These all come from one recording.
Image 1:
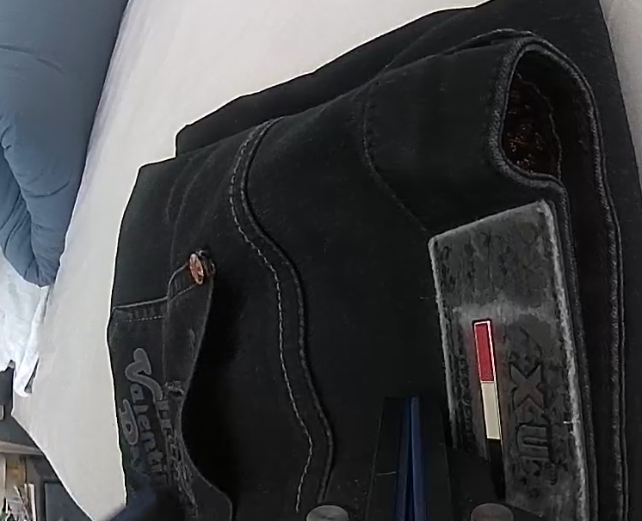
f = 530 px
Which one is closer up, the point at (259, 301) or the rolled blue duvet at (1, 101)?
point at (259, 301)
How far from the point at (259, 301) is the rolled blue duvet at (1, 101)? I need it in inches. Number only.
35.7
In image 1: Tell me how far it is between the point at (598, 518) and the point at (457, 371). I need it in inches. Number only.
1.7
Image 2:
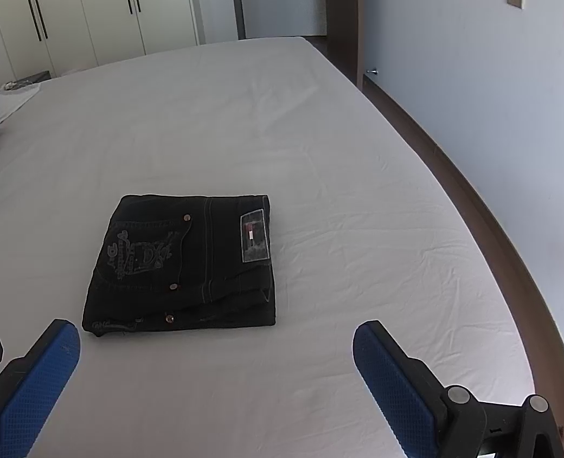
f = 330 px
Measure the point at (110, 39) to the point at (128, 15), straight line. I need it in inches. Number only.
10.4
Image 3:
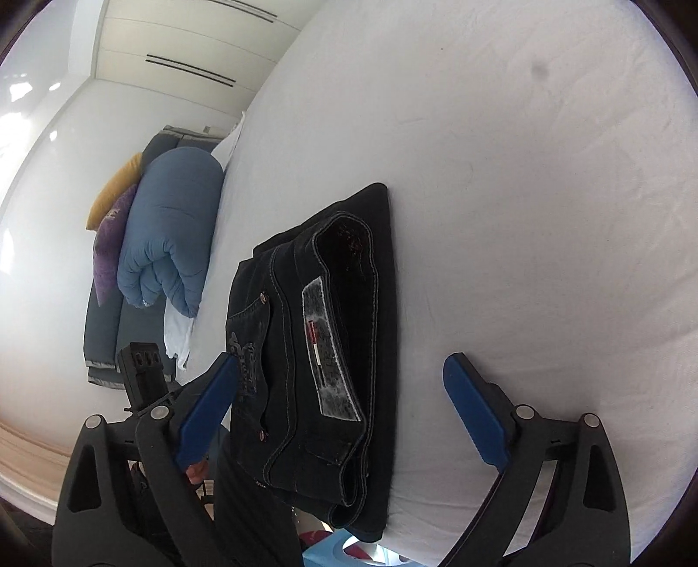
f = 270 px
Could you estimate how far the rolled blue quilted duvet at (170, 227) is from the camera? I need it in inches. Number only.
34.7
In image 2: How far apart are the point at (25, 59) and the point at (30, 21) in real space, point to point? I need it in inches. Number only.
14.6
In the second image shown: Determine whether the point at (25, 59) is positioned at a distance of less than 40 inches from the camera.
nope
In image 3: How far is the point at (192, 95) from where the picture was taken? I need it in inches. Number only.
78.2
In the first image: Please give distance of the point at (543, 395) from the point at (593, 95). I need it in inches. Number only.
2.5
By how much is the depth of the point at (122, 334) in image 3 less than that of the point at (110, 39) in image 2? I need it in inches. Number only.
30.0
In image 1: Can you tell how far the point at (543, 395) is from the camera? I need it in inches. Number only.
3.5
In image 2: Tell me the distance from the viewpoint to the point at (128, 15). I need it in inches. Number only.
81.4
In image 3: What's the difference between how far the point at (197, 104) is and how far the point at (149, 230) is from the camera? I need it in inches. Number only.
50.9
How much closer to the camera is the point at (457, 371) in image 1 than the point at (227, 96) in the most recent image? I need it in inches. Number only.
79.9
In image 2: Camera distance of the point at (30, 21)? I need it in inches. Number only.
70.6
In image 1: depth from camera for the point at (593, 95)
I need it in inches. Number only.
3.8
